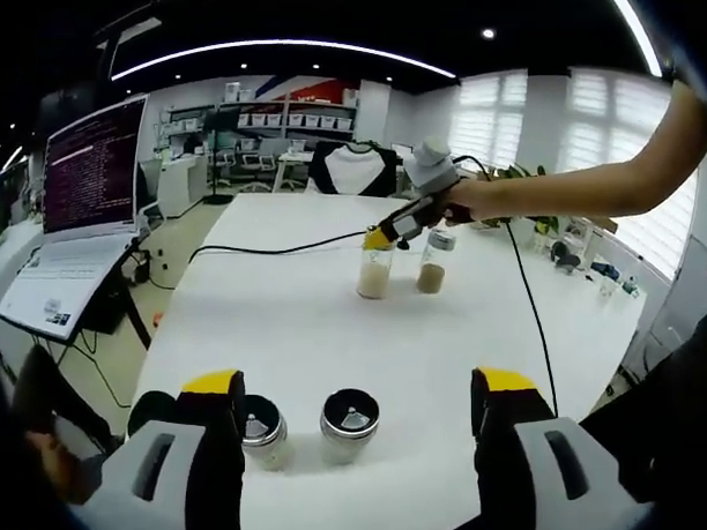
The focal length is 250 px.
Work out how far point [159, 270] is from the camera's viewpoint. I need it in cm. The camera is 160.7 cm from point [159, 270].
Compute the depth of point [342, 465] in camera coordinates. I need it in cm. Depth: 18.2 cm.
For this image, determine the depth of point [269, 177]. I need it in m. I'd estimate 4.062 m.
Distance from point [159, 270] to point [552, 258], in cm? About 266.5 cm apart.
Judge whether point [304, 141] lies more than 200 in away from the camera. No.
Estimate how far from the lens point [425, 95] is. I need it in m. Close to 4.168 m.
